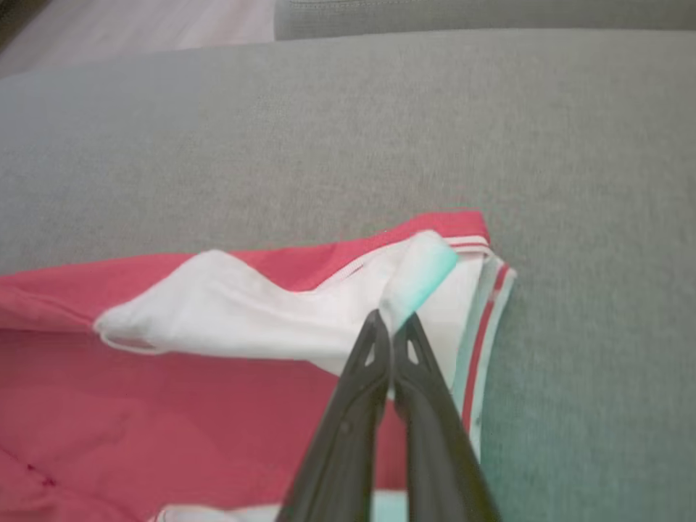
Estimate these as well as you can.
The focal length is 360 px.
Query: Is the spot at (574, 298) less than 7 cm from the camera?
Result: no
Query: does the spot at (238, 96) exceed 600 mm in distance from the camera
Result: no
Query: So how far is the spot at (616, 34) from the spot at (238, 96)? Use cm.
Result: 28.9 cm
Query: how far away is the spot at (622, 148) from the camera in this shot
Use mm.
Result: 189 mm
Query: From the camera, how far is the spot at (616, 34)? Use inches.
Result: 9.7 in
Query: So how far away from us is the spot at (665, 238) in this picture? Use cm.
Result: 15.8 cm
